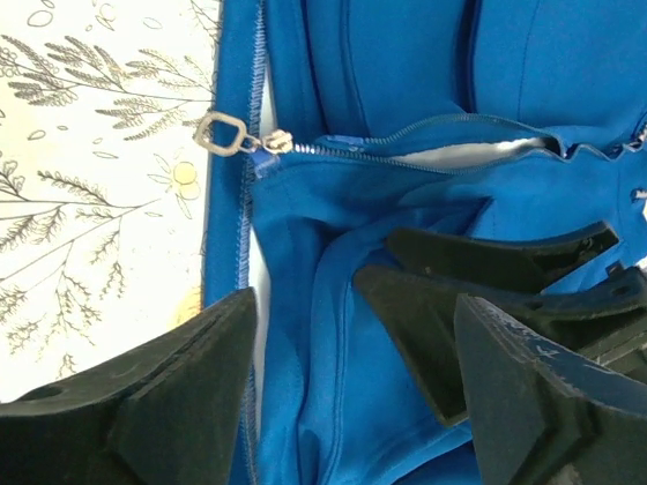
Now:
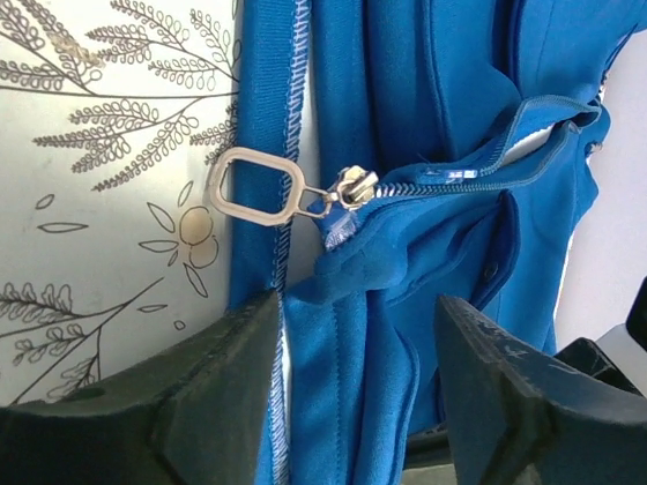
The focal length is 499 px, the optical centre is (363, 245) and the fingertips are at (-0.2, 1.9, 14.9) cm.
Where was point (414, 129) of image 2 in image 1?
[349, 128]
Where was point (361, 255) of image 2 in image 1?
[285, 186]
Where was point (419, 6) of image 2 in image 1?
[344, 48]
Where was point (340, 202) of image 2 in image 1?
[263, 147]
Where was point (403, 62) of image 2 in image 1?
[336, 84]
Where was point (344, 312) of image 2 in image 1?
[295, 234]
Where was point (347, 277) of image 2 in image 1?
[277, 200]
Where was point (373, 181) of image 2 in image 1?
[289, 139]
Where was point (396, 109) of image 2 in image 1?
[337, 115]
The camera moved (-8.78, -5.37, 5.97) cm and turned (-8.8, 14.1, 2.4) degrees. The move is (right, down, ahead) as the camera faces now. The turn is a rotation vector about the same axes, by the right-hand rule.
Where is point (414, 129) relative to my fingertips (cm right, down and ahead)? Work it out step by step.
In image 1: (349, 128)
Lens distortion: small
With the camera's turn undone = (349, 128) rotated by (8.8, -14.1, -2.4) degrees = (211, 40)
Disparity in x = 211 - 414 = -203 px
Pixels from centre = 211 - 363 = -152 px
Depth = (focal length · move right - pixels from centre · move ahead) / disparity = (499 · (-8.78) - (-152) · 5.97) / (-203) = (-4381.22 - (-907.44)) / (-203) = -3473.78 / (-203) = 17.1 cm
Right of the camera = (x - centre x) · depth / focal length = (414 - 363) · 17.1 / 499 = 1.7 cm
Down from the camera = (y - centre y) · depth / focal length = (129 - 245) · 17.1 / 499 = -4.0 cm
From the fingertips = (right, down, depth) - fingertips = (1.7, -4.0, 17.1) - (-0.2, 1.9, 14.9) = (1.9, -5.9, 2.2) cm
If I closed now, would that point be between the fingertips? no
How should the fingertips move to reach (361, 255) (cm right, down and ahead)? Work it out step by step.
In image 1: (285, 186)
Lens distortion: small
With the camera's turn undone = (285, 186) rotated by (8.8, -14.1, -2.4) degrees = (142, 105)
Disparity in x = 142 - 361 = -219 px
Pixels from centre = 142 - 363 = -221 px
Depth = (focal length · move right - pixels from centre · move ahead) / disparity = (499 · (-8.78) - (-221) · 5.97) / (-219) = (-4381.22 - (-1319.37)) / (-219) = -3061.85 / (-219) = 14.0 cm
Right of the camera = (x - centre x) · depth / focal length = (361 - 363) · 14.0 / 499 = -0.1 cm
Down from the camera = (y - centre y) · depth / focal length = (255 - 245) · 14.0 / 499 = 0.3 cm
From the fingertips = (right, down, depth) - fingertips = (-0.1, 0.3, 14.0) - (-0.2, 1.9, 14.9) = (0.1, -1.6, -0.9) cm
If I closed now, would that point be between the fingertips? maybe
